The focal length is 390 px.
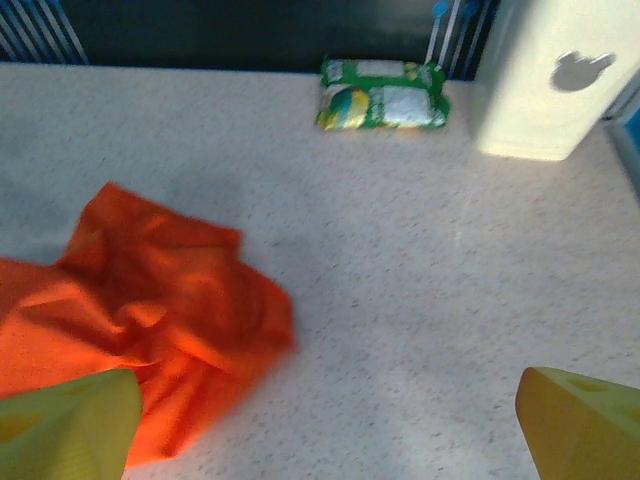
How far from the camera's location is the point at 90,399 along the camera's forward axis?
0.248ft

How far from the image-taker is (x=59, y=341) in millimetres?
258

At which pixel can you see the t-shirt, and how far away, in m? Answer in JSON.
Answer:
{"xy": [150, 300], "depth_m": 0.309}

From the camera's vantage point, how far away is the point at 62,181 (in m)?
0.445

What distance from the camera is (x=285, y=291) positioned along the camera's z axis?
0.373 metres

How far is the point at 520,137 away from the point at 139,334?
431 millimetres

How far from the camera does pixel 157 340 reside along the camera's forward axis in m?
0.287

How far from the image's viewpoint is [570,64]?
357 mm

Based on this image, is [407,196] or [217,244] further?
[407,196]

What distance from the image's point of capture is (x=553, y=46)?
0.346m

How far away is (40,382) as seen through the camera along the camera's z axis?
26.3cm

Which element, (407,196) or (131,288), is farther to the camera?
(407,196)

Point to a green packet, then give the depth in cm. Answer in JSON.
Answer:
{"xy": [383, 93], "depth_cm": 48.6}

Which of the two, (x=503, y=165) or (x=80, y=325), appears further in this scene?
(x=503, y=165)

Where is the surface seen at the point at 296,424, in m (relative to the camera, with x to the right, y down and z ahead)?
(-0.020, 0.144, 0.311)

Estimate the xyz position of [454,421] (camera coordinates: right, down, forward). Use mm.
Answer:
(107, 142, 312)

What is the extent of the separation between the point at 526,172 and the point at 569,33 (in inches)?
6.14

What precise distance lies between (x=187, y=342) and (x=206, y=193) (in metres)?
0.200

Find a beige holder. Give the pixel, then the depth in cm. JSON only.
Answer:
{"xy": [545, 80], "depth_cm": 37.4}

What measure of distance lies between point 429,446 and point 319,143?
1.119 feet
